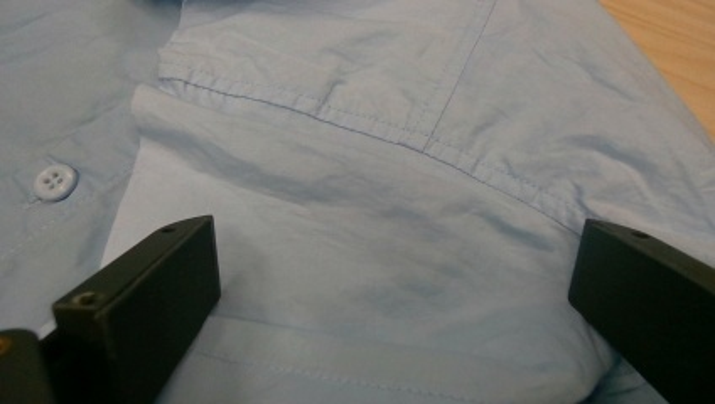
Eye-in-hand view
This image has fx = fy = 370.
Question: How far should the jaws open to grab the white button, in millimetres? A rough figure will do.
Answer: 13 mm.

